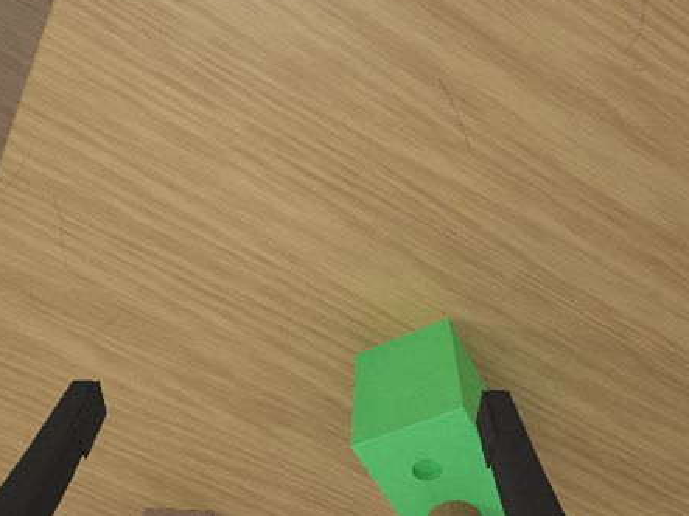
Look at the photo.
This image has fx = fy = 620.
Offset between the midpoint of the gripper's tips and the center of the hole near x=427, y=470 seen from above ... 12 centimeters
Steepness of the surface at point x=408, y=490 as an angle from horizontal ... 0 deg
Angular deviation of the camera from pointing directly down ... 29 deg
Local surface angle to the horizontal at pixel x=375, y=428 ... 90 deg
